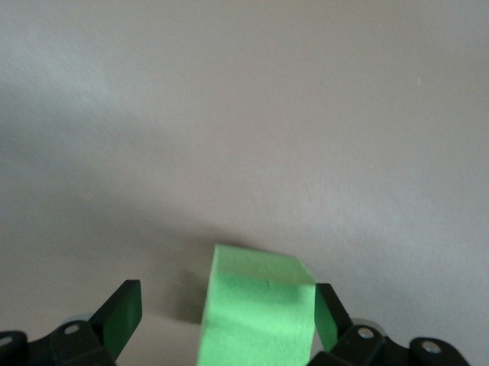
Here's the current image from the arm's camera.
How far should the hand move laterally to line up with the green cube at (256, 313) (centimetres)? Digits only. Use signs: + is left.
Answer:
-1.5
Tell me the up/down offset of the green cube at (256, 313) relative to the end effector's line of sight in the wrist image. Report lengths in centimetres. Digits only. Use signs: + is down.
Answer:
0.2
